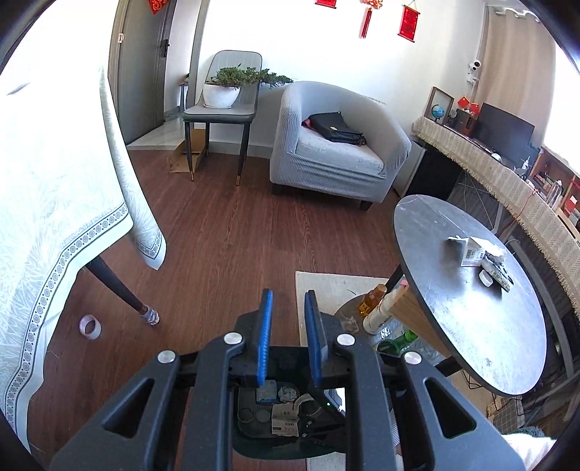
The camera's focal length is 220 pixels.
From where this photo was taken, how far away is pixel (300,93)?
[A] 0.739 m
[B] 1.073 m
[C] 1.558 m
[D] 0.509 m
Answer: [B] 1.073 m
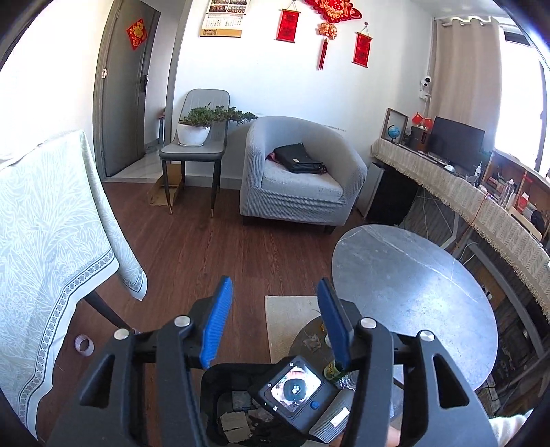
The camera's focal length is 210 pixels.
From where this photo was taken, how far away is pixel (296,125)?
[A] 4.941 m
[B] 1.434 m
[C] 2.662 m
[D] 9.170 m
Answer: [B] 1.434 m
